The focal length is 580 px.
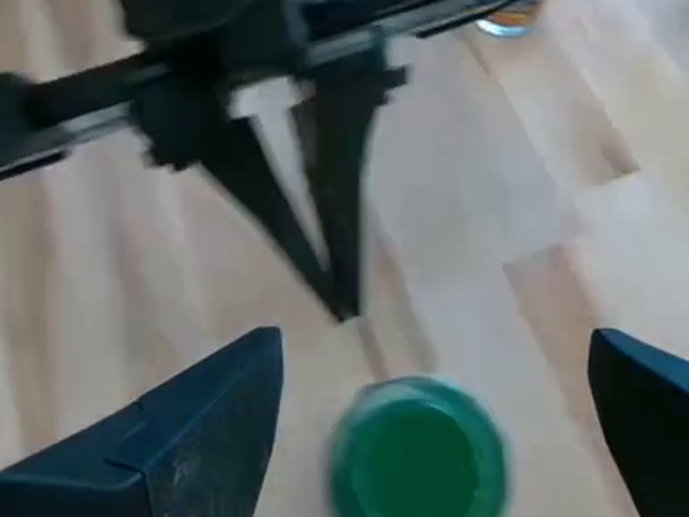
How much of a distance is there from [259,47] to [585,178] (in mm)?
191

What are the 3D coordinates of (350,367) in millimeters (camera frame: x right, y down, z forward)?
(3, 47, 254)

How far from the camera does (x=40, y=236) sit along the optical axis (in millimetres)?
285

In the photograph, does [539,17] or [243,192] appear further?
[539,17]

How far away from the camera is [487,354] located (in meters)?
0.252

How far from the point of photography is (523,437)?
9.41 inches

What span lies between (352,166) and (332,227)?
2.0cm

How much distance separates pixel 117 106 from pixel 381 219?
14.3cm

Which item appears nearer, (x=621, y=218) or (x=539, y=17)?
(x=621, y=218)

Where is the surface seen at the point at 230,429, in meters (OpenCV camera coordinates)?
(-0.016, 0.024, 0.082)

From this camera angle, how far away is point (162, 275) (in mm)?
274

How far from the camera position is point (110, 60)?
32.0 cm

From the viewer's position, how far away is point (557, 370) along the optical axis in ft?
0.812

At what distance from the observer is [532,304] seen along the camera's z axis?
0.847ft

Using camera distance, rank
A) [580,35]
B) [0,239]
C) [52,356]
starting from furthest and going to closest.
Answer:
1. [580,35]
2. [0,239]
3. [52,356]

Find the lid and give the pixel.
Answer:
[418, 467]

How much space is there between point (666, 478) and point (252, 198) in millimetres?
124

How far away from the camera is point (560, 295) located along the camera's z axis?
0.259 metres
